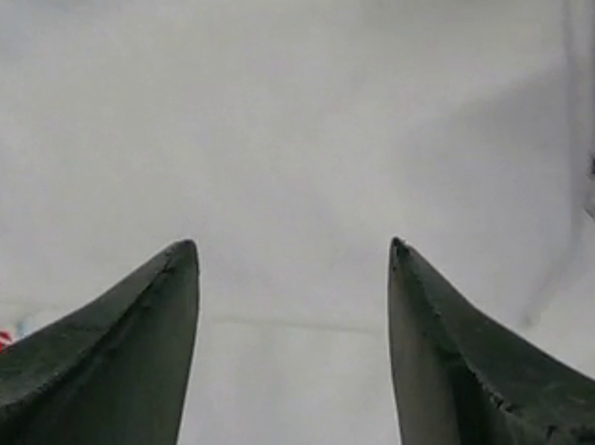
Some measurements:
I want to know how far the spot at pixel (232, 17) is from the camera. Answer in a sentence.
The camera is 9.2 inches from the spot at pixel (232, 17).

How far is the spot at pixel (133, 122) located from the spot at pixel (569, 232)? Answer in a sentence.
I'd say 5.9 inches.

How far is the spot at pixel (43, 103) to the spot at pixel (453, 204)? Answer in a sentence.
They're about 5.9 inches apart.

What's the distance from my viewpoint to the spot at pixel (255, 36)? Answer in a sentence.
That's 9.2 inches.

